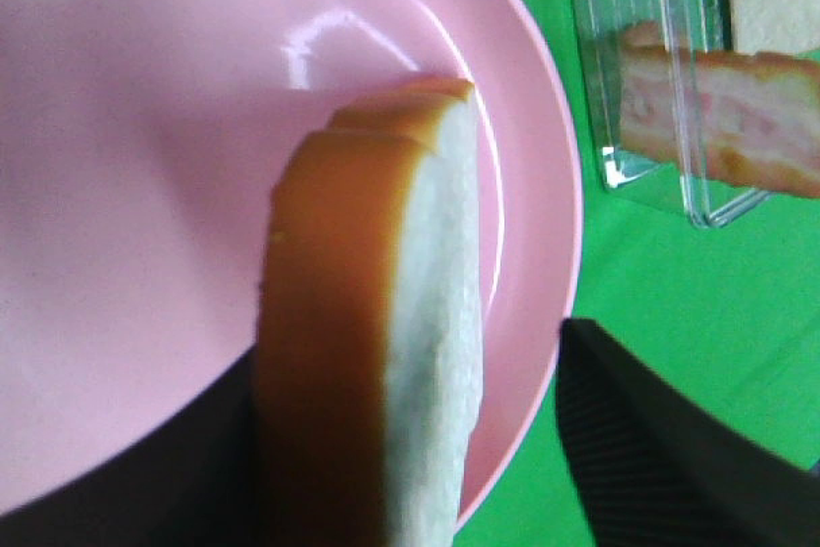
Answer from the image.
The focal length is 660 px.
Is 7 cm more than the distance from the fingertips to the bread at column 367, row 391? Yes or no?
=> Yes
